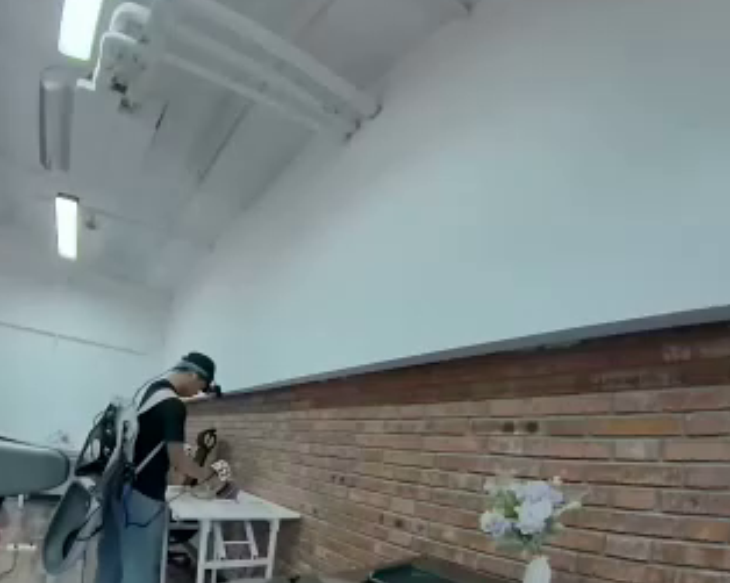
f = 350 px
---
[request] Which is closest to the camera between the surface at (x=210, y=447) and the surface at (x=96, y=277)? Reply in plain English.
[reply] The surface at (x=210, y=447) is closer.
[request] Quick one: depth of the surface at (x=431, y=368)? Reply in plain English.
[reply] It's roughly 1.23 m from the lens.
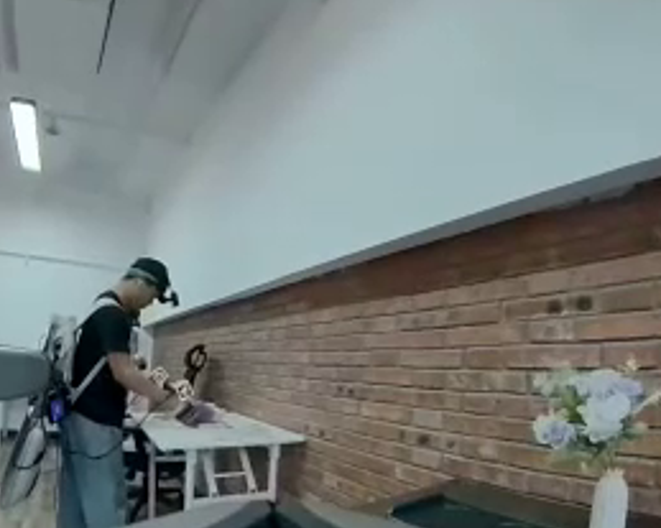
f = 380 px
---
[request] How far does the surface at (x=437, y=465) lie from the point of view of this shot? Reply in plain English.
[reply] The depth is 0.97 m.
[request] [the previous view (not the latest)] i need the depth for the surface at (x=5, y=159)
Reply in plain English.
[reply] Looks like 2.18 m.
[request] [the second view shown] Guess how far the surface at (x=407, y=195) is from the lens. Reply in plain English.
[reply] 1.09 m, roughly.
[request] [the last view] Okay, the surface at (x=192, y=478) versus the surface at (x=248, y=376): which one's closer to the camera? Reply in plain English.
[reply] The surface at (x=192, y=478), it seems.
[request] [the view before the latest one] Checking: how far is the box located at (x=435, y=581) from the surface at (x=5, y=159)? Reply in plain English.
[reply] Roughly 4.06 m in a straight line.
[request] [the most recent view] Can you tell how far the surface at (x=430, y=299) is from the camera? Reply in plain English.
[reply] It's roughly 1.12 m from the lens.
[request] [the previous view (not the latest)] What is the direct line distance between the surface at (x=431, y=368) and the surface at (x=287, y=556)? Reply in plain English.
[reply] I get 1.18 m.
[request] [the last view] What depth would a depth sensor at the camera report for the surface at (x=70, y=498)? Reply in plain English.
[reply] The surface at (x=70, y=498) sits about 1.08 m away.
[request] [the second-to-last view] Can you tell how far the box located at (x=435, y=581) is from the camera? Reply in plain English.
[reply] Looks like 0.56 m.
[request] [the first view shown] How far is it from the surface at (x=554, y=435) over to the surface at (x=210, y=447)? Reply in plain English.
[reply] About 2.20 m.
